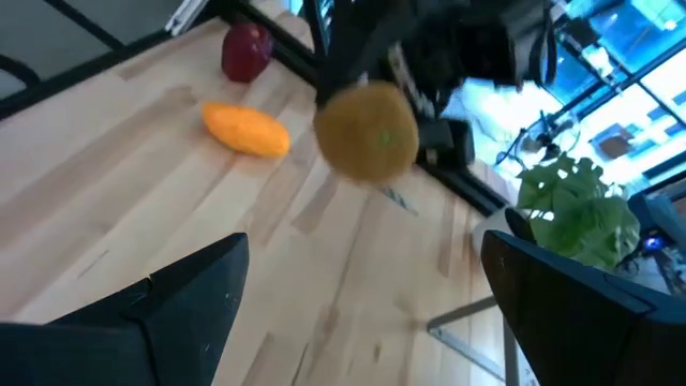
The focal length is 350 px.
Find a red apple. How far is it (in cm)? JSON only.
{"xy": [247, 53], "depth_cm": 47.7}
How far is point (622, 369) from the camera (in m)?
0.061
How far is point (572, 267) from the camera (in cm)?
7.8
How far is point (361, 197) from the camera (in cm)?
52.8
